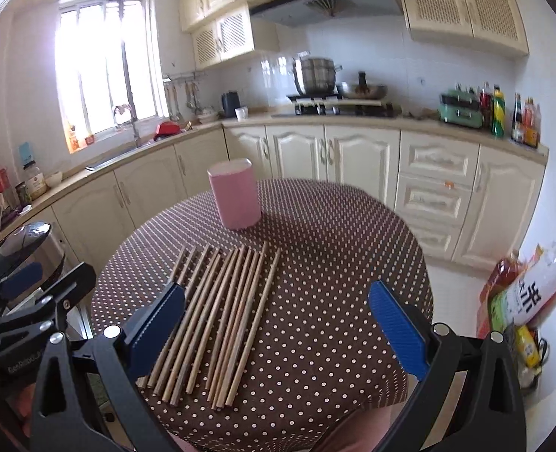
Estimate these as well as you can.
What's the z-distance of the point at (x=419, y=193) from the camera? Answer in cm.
~100.5 cm
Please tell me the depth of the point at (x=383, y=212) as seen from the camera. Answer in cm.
~40.6 cm
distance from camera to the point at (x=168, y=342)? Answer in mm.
~228 mm
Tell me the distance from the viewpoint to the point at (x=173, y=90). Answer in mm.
~1648 mm
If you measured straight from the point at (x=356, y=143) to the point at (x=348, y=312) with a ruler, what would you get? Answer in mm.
~1039 mm
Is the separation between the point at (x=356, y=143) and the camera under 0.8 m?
no
